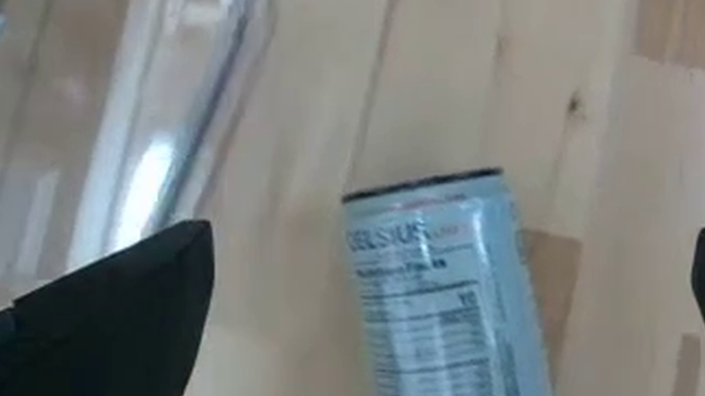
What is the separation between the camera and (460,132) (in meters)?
0.263

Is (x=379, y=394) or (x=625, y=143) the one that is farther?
(x=625, y=143)

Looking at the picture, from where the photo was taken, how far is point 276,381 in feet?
0.853

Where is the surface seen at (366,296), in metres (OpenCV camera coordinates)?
(0.005, 0.029, 0.218)

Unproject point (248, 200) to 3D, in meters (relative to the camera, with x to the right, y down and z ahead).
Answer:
(-0.037, 0.000, 0.261)

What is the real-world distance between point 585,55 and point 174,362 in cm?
21.7

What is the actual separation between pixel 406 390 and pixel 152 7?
6.44 inches

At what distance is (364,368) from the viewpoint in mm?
261

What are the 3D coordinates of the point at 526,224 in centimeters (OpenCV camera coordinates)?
(6.5, 1.0, 26.3)

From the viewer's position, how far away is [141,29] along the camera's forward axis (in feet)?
0.860

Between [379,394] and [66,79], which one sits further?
[66,79]

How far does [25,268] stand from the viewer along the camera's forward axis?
25.9 centimetres

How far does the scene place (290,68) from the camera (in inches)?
10.35

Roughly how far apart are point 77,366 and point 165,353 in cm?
2.0

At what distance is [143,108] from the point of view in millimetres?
261

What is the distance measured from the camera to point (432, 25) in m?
0.264

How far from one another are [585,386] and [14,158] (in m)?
0.223

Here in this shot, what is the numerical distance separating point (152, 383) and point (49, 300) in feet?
0.057

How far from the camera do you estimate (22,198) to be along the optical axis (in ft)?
0.852

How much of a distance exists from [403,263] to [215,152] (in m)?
0.091

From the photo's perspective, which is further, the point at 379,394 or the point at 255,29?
the point at 255,29
